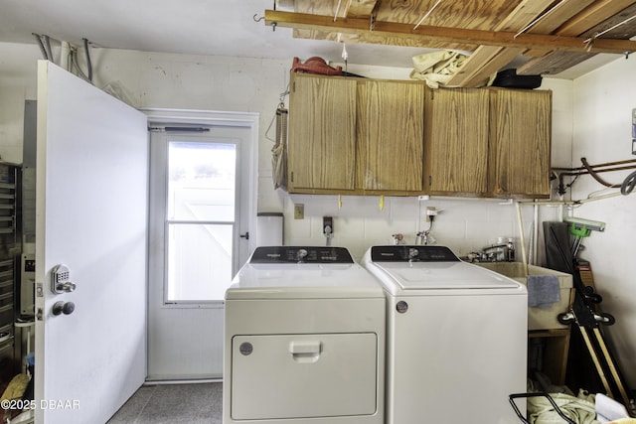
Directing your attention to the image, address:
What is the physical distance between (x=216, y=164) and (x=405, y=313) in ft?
5.82

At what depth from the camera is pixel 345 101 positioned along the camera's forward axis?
1.74 metres

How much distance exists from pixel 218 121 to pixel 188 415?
2.10 m

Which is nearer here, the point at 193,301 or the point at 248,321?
the point at 248,321

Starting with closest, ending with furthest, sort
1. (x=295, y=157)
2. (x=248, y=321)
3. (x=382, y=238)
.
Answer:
(x=248, y=321)
(x=295, y=157)
(x=382, y=238)

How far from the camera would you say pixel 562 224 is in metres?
2.11

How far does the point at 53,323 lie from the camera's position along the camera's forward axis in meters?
1.29

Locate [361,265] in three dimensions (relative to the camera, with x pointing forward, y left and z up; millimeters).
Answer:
(1804, -295, -366)

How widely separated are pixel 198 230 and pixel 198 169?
50 cm

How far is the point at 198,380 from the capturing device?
6.84 feet

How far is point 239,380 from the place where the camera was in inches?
44.9

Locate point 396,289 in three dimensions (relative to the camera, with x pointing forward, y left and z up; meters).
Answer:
(1.20, -0.35, -0.35)

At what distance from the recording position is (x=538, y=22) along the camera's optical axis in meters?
1.11

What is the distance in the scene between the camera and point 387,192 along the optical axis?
1.81 metres

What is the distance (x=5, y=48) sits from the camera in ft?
5.99

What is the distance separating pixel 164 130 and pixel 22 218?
3.48 feet

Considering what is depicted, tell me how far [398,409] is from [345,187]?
1.22 meters

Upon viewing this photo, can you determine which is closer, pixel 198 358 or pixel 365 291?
pixel 365 291

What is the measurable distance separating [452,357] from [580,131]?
2.20m

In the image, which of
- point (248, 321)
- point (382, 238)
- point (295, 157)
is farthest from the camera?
point (382, 238)

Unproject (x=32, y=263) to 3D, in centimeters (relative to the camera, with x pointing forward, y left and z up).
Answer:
(172, 185, -34)

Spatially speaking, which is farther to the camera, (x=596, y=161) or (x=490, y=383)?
(x=596, y=161)

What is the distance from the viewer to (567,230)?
2113 millimetres
